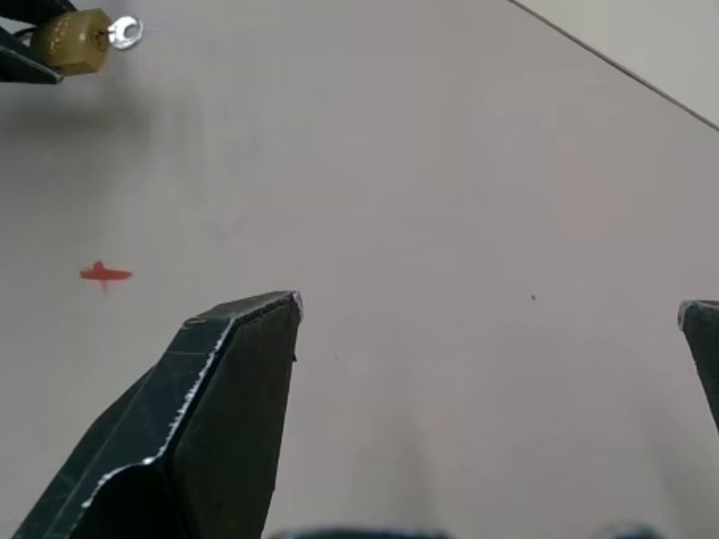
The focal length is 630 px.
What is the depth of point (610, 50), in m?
0.293
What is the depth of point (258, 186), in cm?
23.2
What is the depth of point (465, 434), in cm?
18.3
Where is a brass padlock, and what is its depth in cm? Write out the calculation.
Location: (75, 40)
Edge pixels: (82, 12), (91, 72)
Size in pixels = sqrt((91 - 82)^2 + (72 - 12)^2) = 61 px
True size ≈ 2.2 cm
Depth = focal length * true size / size in pixels = 630 * 2.2 / 61 = 22.7 cm
